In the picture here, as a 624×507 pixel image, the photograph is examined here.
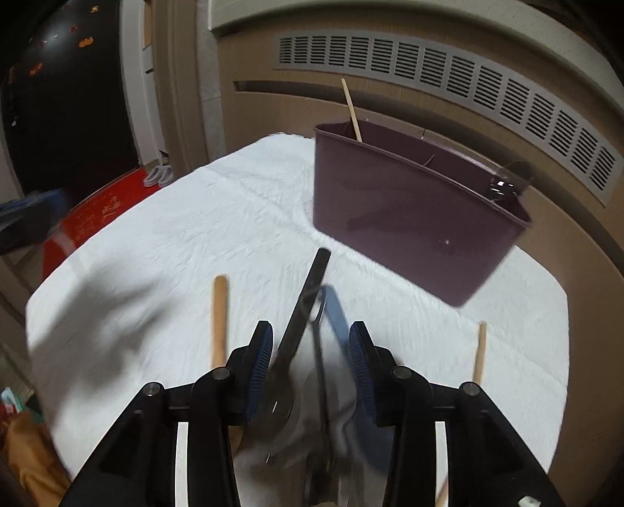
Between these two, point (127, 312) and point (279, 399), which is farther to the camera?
point (127, 312)

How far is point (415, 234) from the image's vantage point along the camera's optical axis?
17.3 cm

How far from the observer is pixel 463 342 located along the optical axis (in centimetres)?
16.4

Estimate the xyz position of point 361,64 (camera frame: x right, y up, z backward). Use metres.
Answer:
(0.074, 0.290, -0.253)

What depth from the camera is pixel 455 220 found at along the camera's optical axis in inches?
5.63

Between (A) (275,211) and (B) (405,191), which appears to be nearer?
(B) (405,191)

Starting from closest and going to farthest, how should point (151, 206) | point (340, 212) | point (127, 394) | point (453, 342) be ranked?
point (127, 394)
point (453, 342)
point (340, 212)
point (151, 206)

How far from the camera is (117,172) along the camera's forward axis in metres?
1.324

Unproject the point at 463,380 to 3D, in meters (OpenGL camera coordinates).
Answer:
(0.118, -0.089, -0.142)

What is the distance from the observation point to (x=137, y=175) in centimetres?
139.7

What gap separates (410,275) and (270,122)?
42.2cm

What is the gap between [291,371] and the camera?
14.9 cm

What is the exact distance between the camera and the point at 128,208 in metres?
1.121

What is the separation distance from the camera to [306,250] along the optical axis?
8.84 inches

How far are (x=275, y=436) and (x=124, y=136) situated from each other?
2.048 m

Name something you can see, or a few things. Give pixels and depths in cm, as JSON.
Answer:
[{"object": "black-handled utensil", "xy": [308, 296], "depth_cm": 18.8}, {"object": "holder", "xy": [413, 211], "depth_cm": 16.2}, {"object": "chopstick", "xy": [479, 351], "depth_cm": 15.6}, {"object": "wooden handle", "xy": [219, 312], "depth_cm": 17.3}]

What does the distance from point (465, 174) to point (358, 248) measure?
12.6 centimetres

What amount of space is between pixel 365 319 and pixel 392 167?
115 millimetres
